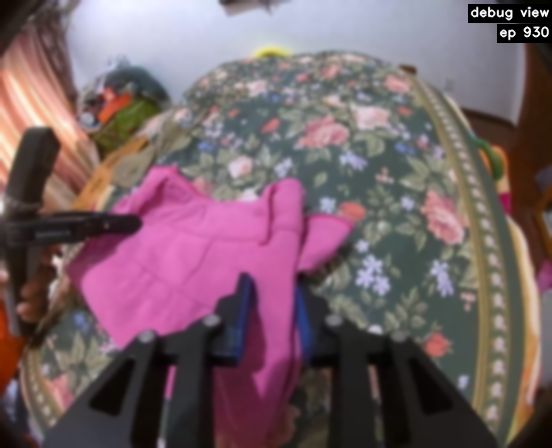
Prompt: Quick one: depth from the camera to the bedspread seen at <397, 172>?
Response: ~180mm

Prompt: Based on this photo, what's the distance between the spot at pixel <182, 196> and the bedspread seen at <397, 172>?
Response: ~216mm

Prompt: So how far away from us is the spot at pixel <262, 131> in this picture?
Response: ~265mm

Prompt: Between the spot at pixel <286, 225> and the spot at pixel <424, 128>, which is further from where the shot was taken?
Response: the spot at pixel <424, 128>

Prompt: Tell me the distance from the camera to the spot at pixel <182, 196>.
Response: ~199mm

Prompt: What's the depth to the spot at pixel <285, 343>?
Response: ~87mm

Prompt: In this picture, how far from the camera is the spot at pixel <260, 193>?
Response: ~211mm

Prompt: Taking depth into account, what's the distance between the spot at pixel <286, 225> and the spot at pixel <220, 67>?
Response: ~749mm

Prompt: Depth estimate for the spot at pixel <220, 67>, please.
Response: ~582mm

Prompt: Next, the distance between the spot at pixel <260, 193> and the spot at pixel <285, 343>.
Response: ~153mm

